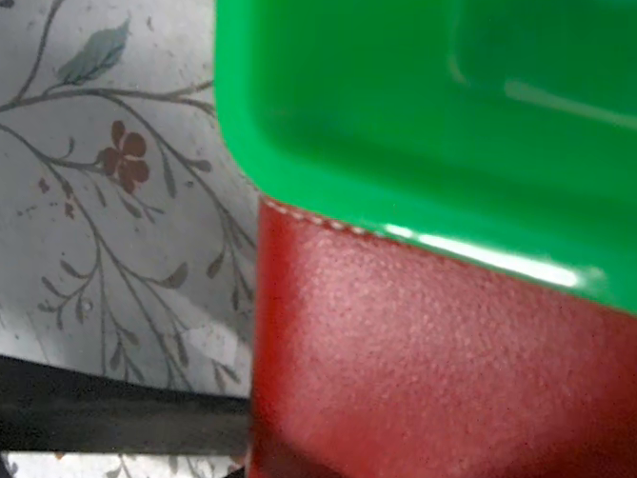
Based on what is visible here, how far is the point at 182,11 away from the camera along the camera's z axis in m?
0.14

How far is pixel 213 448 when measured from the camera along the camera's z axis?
0.12 m

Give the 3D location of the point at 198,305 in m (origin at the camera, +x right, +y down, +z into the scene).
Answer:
(-0.025, 0.014, 0.152)

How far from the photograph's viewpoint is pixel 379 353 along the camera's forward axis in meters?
0.10

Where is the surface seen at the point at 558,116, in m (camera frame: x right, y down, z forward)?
(0.035, -0.017, 0.088)

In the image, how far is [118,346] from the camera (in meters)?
0.17

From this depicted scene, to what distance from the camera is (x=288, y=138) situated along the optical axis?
0.07 metres

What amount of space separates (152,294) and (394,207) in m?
0.11

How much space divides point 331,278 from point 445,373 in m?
0.02

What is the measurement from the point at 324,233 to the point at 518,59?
38 mm

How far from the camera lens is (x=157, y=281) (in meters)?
0.16

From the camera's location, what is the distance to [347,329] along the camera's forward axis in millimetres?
99

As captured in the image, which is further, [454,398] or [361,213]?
[454,398]

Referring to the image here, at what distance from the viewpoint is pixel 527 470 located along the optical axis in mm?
88

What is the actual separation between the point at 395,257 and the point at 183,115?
0.07m

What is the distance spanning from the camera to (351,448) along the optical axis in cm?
10.4

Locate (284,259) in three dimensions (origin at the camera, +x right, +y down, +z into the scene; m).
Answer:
(-0.004, 0.003, 0.102)

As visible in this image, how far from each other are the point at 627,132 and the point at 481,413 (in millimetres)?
43

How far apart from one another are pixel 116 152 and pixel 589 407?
0.12m
